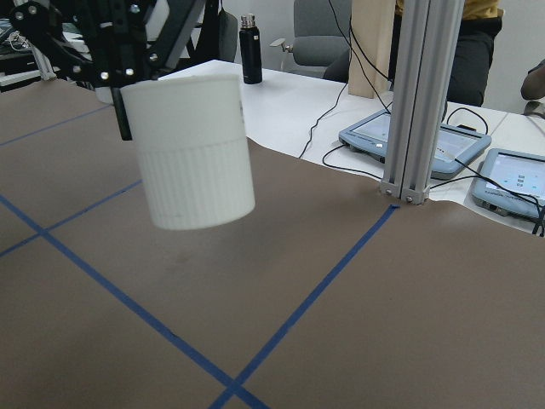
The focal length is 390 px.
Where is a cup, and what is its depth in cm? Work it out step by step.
Pixel: (186, 123)
Endpoints: (179, 78), (199, 227)
Size in the image = sqrt((199 - 179)^2 + (227 - 78)^2) = 150 px
Real size ≈ 10.9 cm
Depth = focal length * real size / size in the image = 390 * 10.9 / 150 = 28.3 cm
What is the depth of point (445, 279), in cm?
47.2
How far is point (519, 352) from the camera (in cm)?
38.7
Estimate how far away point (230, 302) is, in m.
0.461
